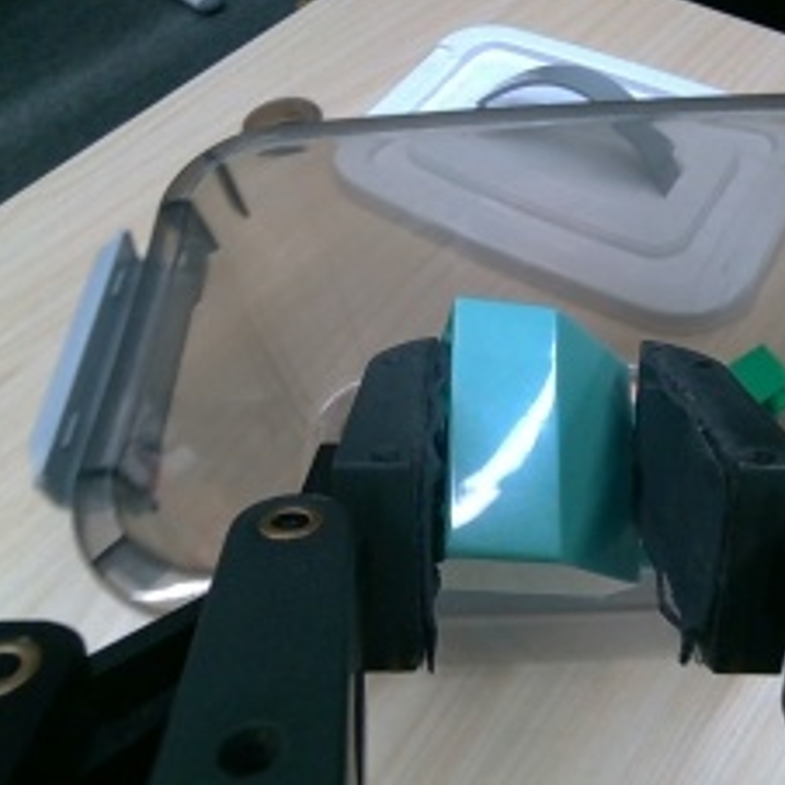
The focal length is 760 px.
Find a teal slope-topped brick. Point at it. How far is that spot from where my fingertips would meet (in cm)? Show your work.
Where the fingertips would meet: pixel (539, 418), depth ≈ 11.4 cm
Teal slope-topped brick: pixel (540, 380), depth ≈ 9.6 cm
Forward = object depth - fingertip depth = 9.6 - 11.4 = -1.8 cm
Right of the fingertips ≈ -0.1 cm
Down from the fingertips ≈ -0.6 cm
Total distance = √(forward² + right² + down²) = √((-1.8)² + (-0.1)² + (-0.6)²) = 1.9 cm
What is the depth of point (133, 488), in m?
0.190
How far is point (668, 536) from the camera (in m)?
0.090
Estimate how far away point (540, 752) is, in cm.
25.8
